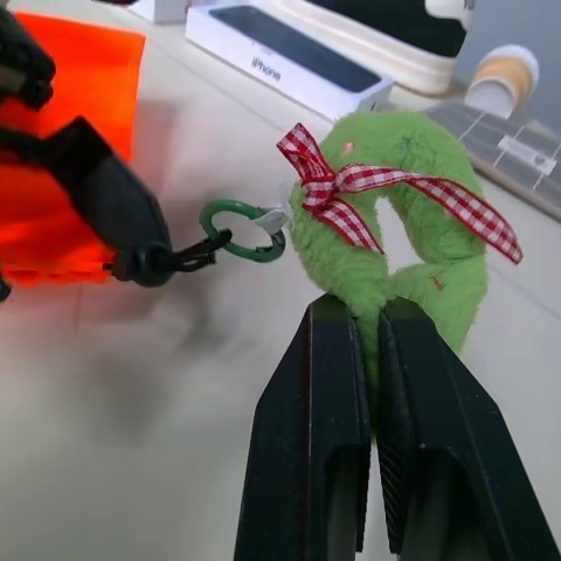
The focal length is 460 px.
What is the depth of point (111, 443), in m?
0.150
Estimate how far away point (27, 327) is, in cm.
16.8
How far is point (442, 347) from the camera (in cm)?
7.6
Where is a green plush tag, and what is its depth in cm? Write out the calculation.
Location: (409, 222)
Opposite edges: (346, 117), (458, 353)
Size in pixels = sqrt((458 - 346)^2 + (353 - 117)^2) = 261 px
Actual size ≈ 5.9 cm
Distance from the camera = focal length * actual size / size in pixels = 460 * 5.9 / 261 = 10.4 cm
